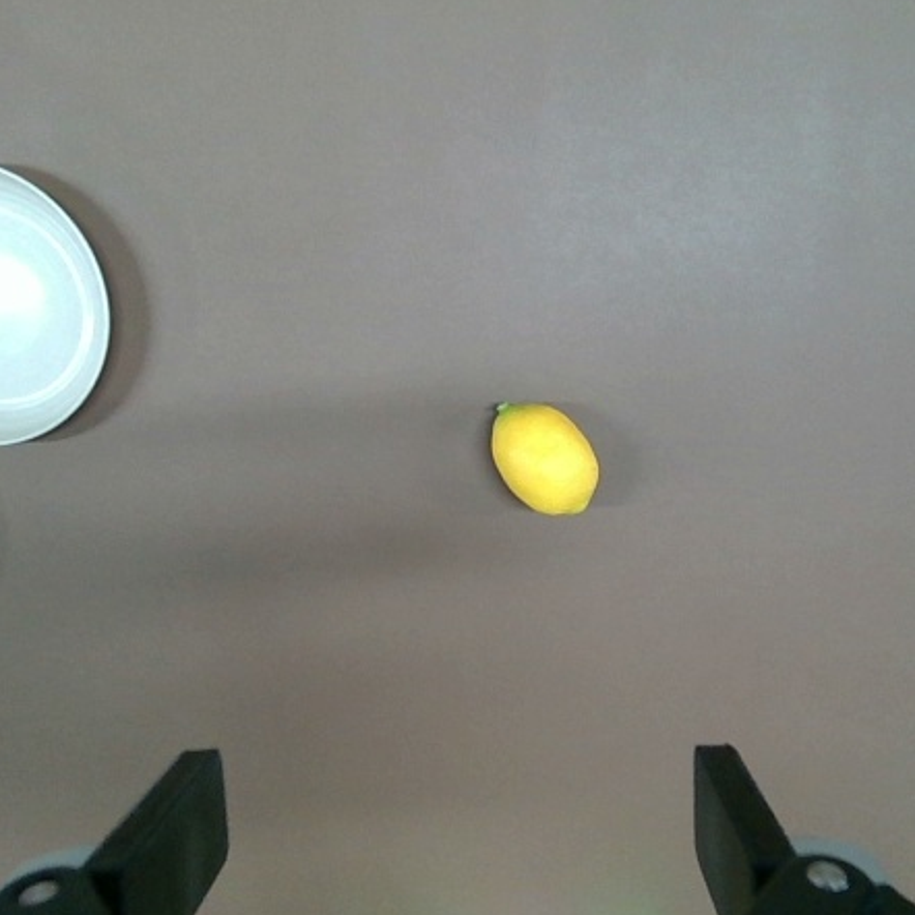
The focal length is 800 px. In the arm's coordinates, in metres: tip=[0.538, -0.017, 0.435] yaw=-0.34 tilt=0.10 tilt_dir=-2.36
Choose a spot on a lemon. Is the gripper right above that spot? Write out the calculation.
Lemon: pixel (543, 454)
Going straight down, the gripper lands at: (516, 440)
Offset right in the picture ≈ 0.018 m
Offset up in the picture ≈ -0.009 m
Picture right, in the arm's axes = (cos(yaw), sin(yaw)) = (cos(-0.34), sin(-0.34)) = (0.943, -0.333)
Picture up, in the arm's axes = (-sin(yaw), cos(yaw)) = (0.333, 0.943)
Move = offset right · picture right + offset up · picture up = 0.018 · (0.943, -0.333) + (-0.009) · (0.333, 0.943) = (0.014, -0.014) m
Goal = tip + move = (0.538, -0.017) + (0.014, -0.014) = (0.552, -0.031) m
Length of the move = √(0.014² + (-0.014)²) = 0.01980 m
Lined up (within 0.02 m)? 0.01980 < 0.02, so yes
